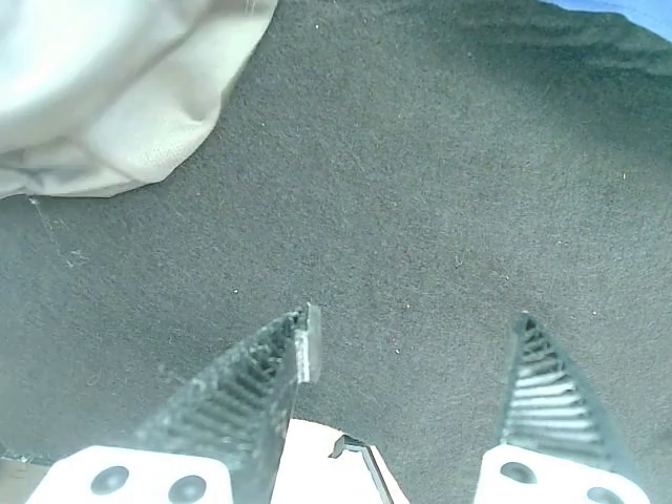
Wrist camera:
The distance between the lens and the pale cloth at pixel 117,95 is 0.20 m.
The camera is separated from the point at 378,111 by 0.20 m.
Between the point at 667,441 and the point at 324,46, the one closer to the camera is the point at 324,46.
